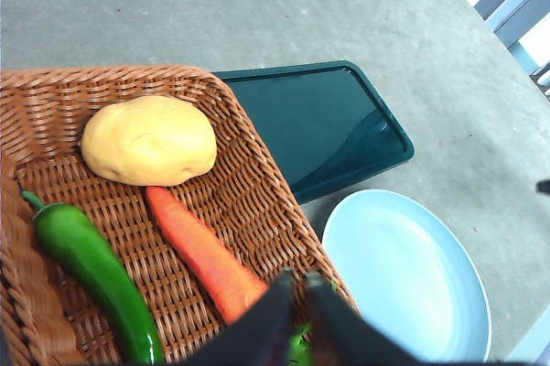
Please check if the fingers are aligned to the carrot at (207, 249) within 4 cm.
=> no
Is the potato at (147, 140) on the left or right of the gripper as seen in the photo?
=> left
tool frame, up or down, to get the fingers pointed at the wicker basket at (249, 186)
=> down
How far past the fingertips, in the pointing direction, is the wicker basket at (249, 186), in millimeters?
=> 204
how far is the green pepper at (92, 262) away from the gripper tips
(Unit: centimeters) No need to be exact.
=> 17
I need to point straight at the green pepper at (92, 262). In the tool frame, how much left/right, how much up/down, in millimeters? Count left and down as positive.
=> 124, 51
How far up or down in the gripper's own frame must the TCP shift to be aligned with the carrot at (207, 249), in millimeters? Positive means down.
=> 62
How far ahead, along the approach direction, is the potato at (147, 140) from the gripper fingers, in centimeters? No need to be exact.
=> 16
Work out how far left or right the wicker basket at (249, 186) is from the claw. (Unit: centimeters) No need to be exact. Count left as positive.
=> 4
